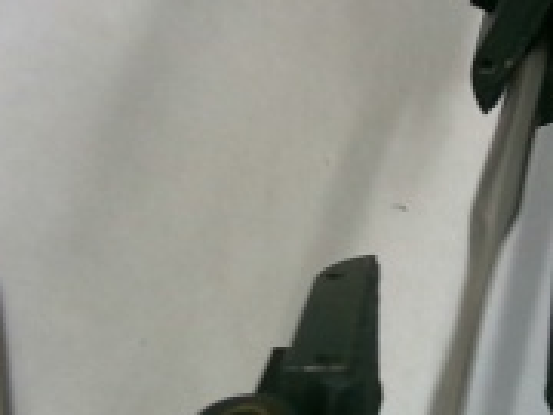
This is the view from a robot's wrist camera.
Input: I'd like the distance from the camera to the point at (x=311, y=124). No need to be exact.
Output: 20 centimeters
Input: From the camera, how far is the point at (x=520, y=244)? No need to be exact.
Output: 18 centimeters
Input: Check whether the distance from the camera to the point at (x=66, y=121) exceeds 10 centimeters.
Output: Yes
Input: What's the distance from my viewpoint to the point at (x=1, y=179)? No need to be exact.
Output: 20 centimeters
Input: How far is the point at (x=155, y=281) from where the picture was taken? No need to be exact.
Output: 19 centimeters
